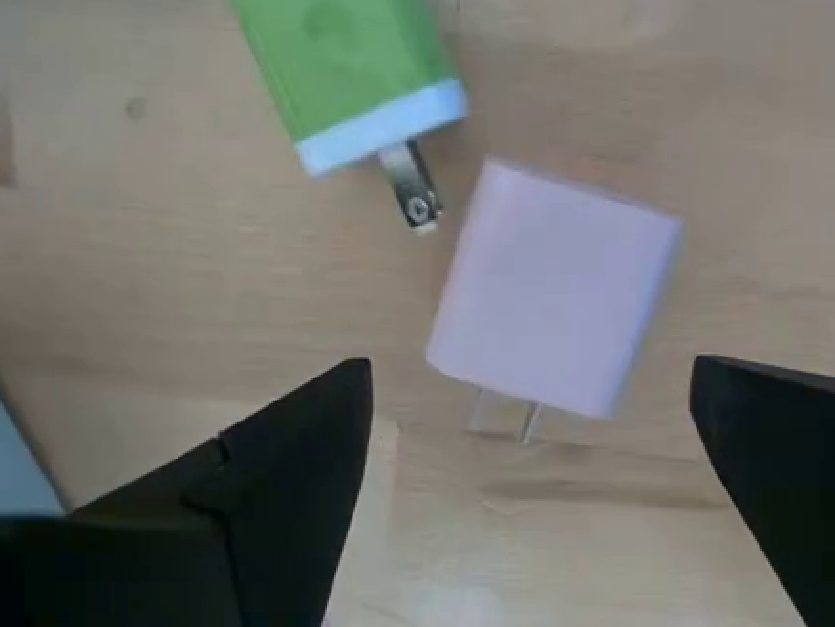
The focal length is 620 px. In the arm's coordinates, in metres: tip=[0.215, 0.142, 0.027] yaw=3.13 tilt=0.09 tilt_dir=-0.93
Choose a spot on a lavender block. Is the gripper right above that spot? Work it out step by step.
Lavender block: at (558, 308)
Going straight down, the gripper lands at: (538, 355)
Offset right in the image ≈ 0.004 m
Offset up in the image ≈ 0.010 m
Image right, in the arm's axes = (cos(yaw), sin(yaw)) = (cos(3.13), sin(3.13)) = (-1.000, 0.012)
Image up, in the arm's axes = (-sin(yaw), cos(yaw)) = (-0.012, -1.000)
Move = offset right * image right + offset up * image up = 0.004 * (-1.000, 0.012) + 0.010 * (-0.012, -1.000) = (-0.004, -0.010) m
New position = tip + move = (0.215, 0.142) + (-0.004, -0.010) = (0.211, 0.132) m
Distance to move = sqrt((-0.004)^2 + (-0.010)^2) = 0.011 m
Lined up (within 0.02 m)? 0.011 < 0.02, so yes
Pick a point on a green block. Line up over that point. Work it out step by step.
Green block: at (341, 43)
Going straight down, the gripper lands at: (538, 355)
Offset right in the image ≈ -0.036 m
Offset up in the image ≈ 0.058 m
Image right, in the arm's axes = (cos(yaw), sin(yaw)) = (cos(3.13), sin(3.13)) = (-1.000, 0.012)
Image up, in the arm's axes = (-sin(yaw), cos(yaw)) = (-0.012, -1.000)
Move = offset right * image right + offset up * image up = -0.036 * (-1.000, 0.012) + 0.058 * (-0.012, -1.000) = (0.035, -0.058) m
New position = tip + move = (0.215, 0.142) + (0.035, -0.058) = (0.250, 0.084) m
Distance to move = sqrt(0.035^2 + (-0.058)^2) = 0.068 m
Lined up before moving (within 0.02 m)? 0.068 >= 0.02, so no
